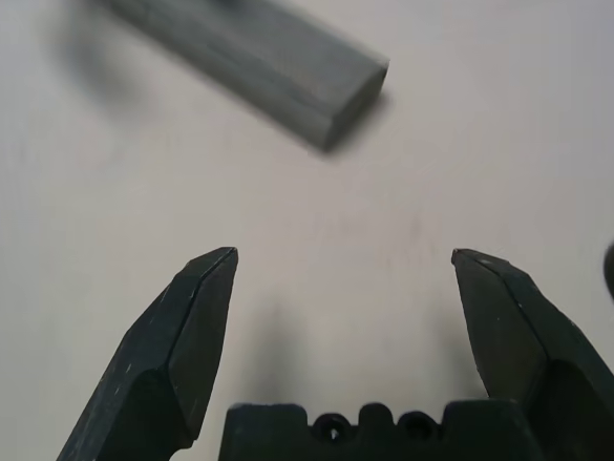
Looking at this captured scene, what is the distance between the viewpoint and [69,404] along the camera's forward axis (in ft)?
0.46

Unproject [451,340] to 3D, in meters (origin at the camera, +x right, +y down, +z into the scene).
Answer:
(0.060, 0.046, 0.172)

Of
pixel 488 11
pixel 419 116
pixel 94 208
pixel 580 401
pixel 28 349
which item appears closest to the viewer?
pixel 580 401

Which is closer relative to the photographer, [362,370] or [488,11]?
[362,370]

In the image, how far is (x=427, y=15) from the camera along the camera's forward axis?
27.3cm

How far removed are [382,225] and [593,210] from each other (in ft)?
0.38

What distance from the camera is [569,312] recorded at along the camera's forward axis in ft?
0.61

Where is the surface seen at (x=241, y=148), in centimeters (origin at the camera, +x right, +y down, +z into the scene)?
(-3.2, -4.0, 20.2)

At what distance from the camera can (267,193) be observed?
0.19m

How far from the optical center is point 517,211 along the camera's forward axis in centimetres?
20.8

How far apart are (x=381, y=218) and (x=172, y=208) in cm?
9.5

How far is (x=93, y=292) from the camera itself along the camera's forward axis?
16.0cm

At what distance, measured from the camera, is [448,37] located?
0.869 feet

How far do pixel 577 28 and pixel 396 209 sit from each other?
0.22 meters

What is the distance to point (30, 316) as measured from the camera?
0.499 feet

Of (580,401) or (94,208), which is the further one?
(94,208)

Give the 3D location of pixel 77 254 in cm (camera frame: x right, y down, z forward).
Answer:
(-9.3, 1.0, 16.6)

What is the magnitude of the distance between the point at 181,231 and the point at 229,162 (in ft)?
0.14

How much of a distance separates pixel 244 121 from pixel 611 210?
0.647 feet

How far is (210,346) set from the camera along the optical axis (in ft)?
0.32

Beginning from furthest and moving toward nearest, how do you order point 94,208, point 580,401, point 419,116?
point 419,116 > point 94,208 > point 580,401

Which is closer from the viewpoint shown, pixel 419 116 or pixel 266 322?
pixel 266 322

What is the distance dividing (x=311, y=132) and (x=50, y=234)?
0.13 metres
